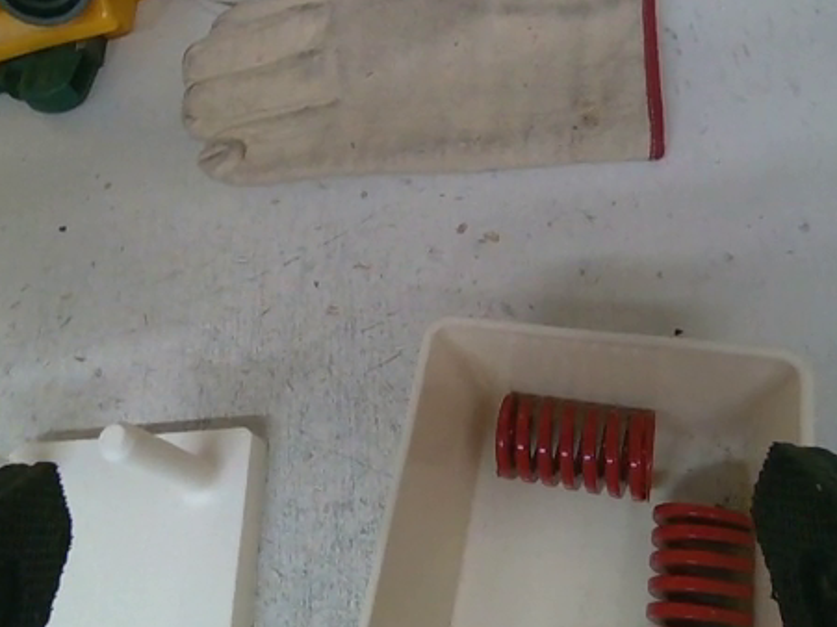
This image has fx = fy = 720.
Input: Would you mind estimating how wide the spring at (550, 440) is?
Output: 29 millimetres.
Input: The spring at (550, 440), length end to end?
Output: 50 millimetres.
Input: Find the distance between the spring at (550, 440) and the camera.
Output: 242 millimetres.
